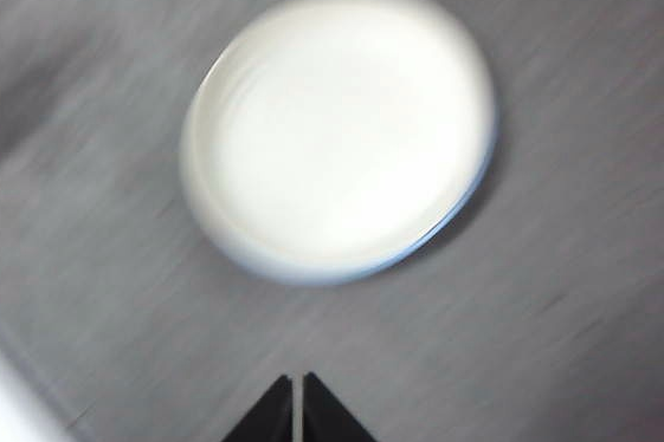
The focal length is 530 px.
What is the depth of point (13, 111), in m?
0.483
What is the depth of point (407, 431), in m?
0.314
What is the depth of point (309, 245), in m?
0.359
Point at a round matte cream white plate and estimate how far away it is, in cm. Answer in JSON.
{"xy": [339, 130], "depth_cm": 39.1}
